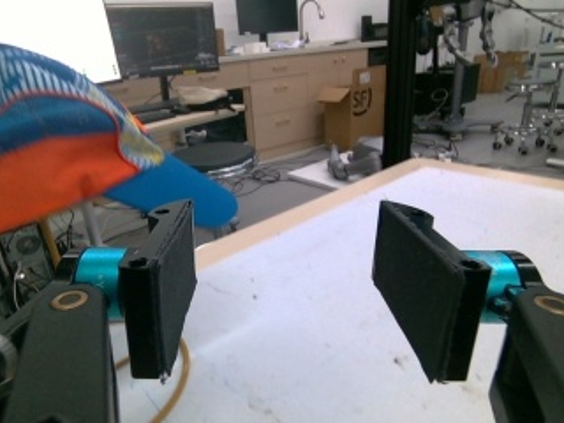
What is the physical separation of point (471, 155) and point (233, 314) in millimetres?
2964

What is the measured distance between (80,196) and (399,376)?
258 mm

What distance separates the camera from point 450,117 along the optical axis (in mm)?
3585

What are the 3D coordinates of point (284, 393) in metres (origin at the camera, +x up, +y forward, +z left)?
(-0.135, 0.283, -0.001)

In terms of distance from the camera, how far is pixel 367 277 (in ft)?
1.41

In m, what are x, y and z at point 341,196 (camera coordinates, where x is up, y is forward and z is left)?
(0.028, 0.720, -0.107)

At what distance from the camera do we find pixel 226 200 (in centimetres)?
28.4

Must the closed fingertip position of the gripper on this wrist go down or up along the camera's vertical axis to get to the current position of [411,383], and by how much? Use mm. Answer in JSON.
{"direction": "down", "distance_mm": 121}

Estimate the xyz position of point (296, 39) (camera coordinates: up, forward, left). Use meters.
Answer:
(1.512, 3.366, -0.126)

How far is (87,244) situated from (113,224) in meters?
0.33

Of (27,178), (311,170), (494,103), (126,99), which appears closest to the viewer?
(27,178)

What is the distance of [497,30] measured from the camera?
4.82 m

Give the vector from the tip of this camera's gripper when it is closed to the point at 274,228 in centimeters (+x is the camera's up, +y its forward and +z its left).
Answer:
(-1.9, 46.4, 1.3)

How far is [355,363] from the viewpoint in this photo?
0.31 metres

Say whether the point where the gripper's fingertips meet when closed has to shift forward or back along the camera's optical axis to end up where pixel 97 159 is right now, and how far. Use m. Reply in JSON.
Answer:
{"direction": "forward", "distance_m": 0.089}

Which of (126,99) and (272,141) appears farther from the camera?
(272,141)

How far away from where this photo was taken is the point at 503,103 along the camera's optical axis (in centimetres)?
437.9

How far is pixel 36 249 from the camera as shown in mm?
1412

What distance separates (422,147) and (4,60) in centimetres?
323.2

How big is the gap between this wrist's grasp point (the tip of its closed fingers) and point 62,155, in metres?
0.14

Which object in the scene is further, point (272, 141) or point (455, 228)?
point (272, 141)

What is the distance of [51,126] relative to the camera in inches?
7.12

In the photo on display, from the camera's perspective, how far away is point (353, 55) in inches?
132.48

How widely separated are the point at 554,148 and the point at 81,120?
3.44 metres

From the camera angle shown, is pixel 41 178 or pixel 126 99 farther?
pixel 126 99

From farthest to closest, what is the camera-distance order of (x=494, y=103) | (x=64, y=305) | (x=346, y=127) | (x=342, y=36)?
(x=494, y=103) → (x=342, y=36) → (x=346, y=127) → (x=64, y=305)

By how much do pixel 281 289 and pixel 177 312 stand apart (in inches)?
13.20
